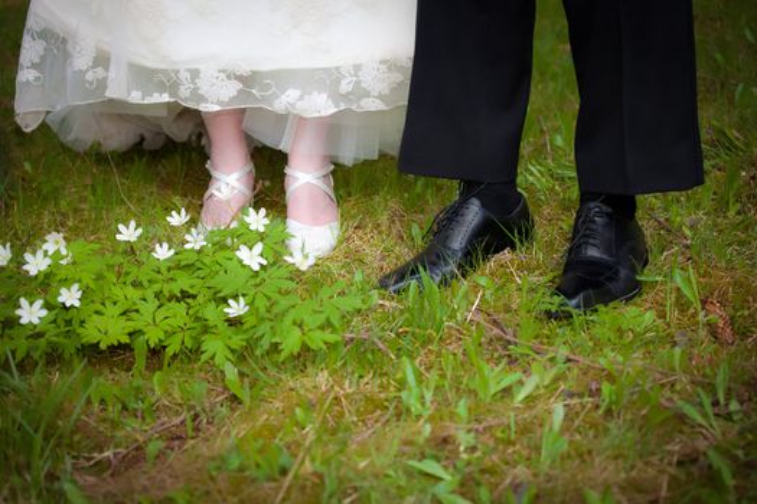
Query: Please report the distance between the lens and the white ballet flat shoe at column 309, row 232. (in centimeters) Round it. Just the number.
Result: 180
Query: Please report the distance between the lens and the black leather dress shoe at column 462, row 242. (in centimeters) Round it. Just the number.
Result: 170
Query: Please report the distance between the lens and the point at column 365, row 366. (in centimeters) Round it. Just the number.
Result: 152
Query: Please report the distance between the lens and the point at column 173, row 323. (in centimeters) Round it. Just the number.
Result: 155
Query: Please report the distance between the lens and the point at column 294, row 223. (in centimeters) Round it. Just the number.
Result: 180
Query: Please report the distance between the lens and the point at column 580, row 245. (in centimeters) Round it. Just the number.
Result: 168
